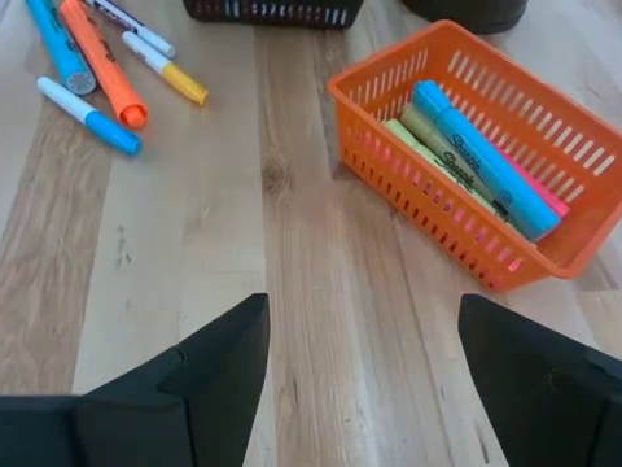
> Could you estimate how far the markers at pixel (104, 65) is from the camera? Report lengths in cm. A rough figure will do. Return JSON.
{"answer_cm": 27}
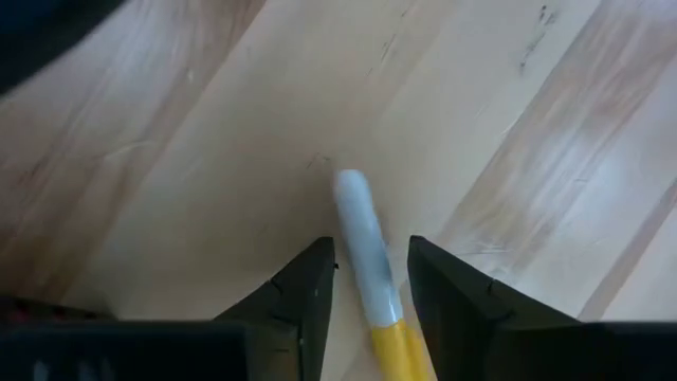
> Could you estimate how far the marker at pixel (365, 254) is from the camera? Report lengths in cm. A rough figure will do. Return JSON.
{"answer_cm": 10}
